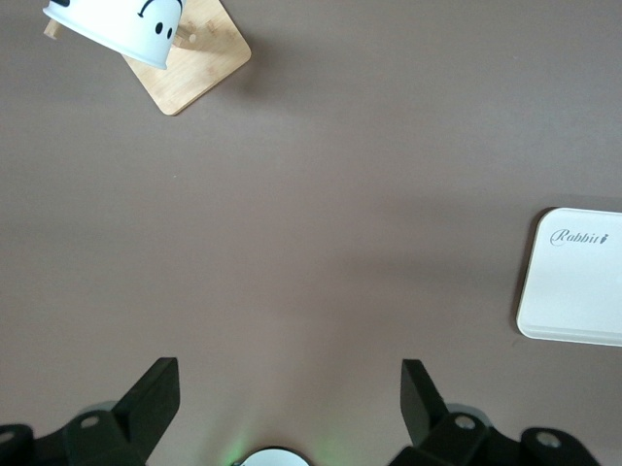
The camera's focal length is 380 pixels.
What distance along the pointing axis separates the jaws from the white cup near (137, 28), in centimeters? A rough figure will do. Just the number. 15
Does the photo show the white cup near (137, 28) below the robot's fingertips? no
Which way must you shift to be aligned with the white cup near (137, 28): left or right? left
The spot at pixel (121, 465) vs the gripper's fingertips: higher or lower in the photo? lower
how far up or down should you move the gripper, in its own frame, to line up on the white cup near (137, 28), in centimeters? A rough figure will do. up: 21
